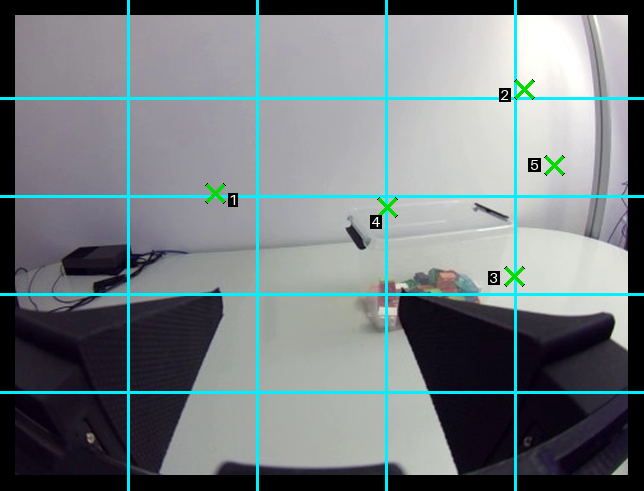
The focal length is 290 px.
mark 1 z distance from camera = 79.8 centimeters
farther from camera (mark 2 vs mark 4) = mark 2
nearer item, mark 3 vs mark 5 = mark 3
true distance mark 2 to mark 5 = 34.5 centimeters
